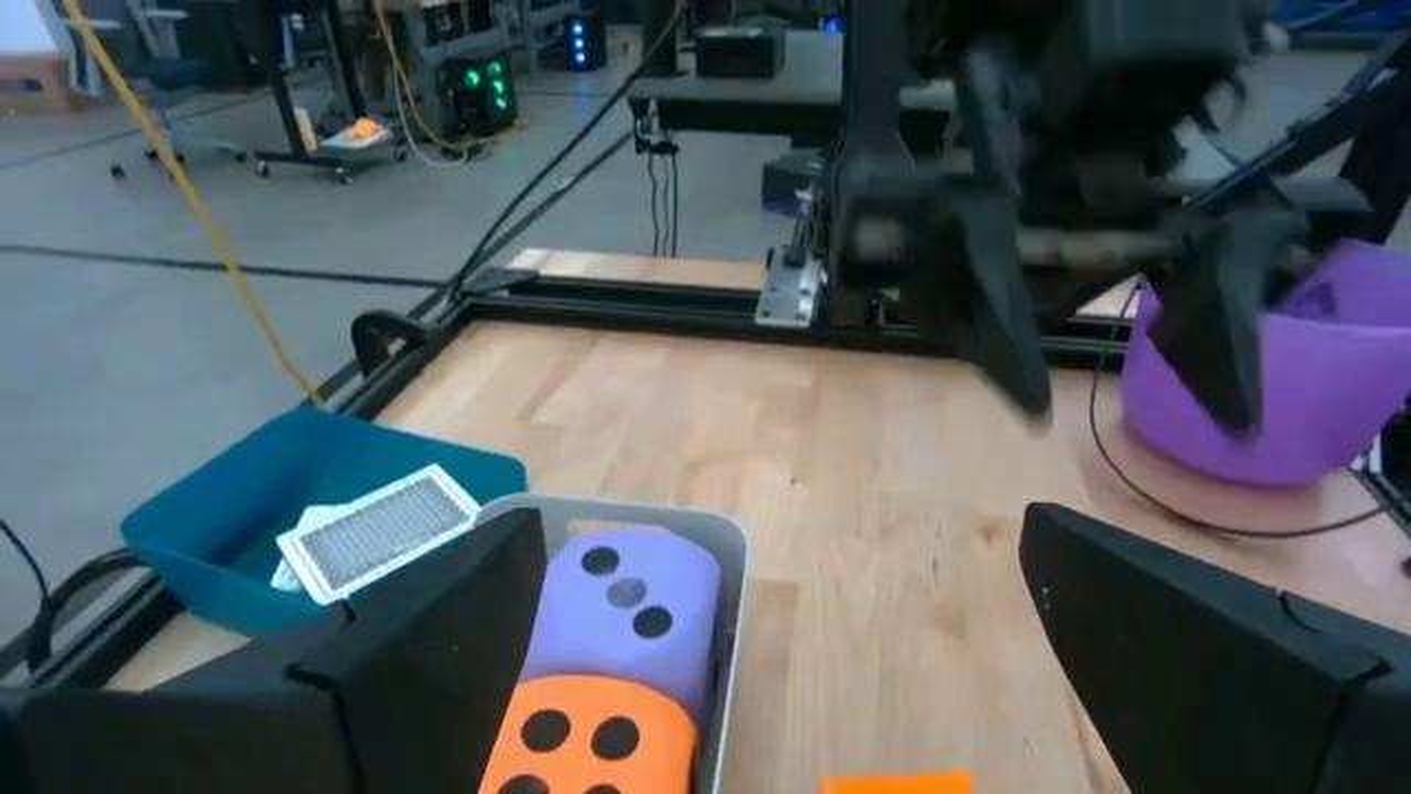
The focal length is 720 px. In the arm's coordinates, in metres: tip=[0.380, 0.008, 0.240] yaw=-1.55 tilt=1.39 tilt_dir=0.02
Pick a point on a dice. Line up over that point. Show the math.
Dice: pixel (596, 735)
Going straight down, the gripper lands: below the picture
Offset right in the picture ~ -0.051 m
Offset up in the picture ~ 0.074 m
Picture right, in the arm's axes = (cos(yaw), sin(yaw)) = (cos(-1.55), sin(-1.55)) = (0.021, -1.000)
Picture up, in the arm's axes = (-sin(yaw), cos(yaw)) = (1.000, 0.021)
Move = offset right * picture right + offset up * picture up = -0.051 * (0.021, -1.000) + 0.074 * (1.000, 0.021) = (0.073, 0.053) m
Target = tip + move = (0.380, 0.008) + (0.073, 0.053) = (0.453, 0.061) m
Distance to move = sqrt(0.073**2 + 0.053**2) = 0.090 m
Lined up before moving (within 0.02 m)? 0.090 >= 0.02, so no
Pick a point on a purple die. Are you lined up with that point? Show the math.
Purple die: pixel (625, 627)
Going straight down, the gripper lands: below the picture
Offset right in the picture ~ -0.045 m
Offset up in the picture ~ 0.121 m
Picture right, in the arm's axes = (cos(yaw), sin(yaw)) = (cos(-1.55), sin(-1.55)) = (0.021, -1.000)
Picture up, in the arm's axes = (-sin(yaw), cos(yaw)) = (1.000, 0.021)
Move = offset right * picture right + offset up * picture up = -0.045 * (0.021, -1.000) + 0.121 * (1.000, 0.021) = (0.120, 0.048) m
Target = tip + move = (0.380, 0.008) + (0.120, 0.048) = (0.500, 0.056) m
Distance to move = sqrt(0.120**2 + 0.048**2) = 0.129 m
Lined up (within 0.02 m)? 0.129 >= 0.02, so no
